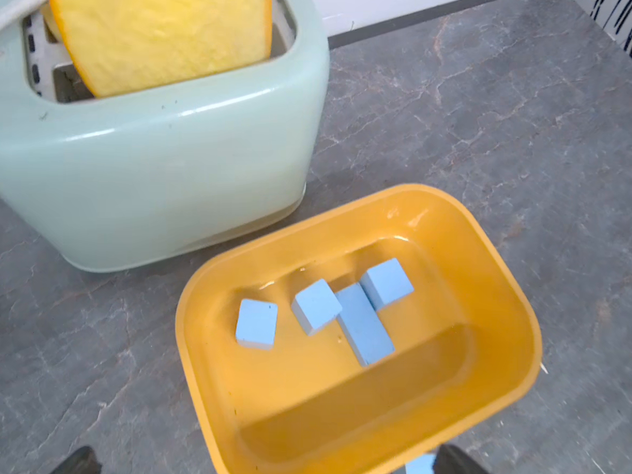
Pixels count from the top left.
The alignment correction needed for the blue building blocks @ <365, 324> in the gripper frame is 8.2 cm right and 9.9 cm down.
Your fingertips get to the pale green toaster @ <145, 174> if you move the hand 7.2 cm left, 2.7 cm up and 14.9 cm forward.
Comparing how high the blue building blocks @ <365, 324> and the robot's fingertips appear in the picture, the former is higher.
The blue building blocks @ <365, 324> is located 21.9 cm from the end effector's fingertips.
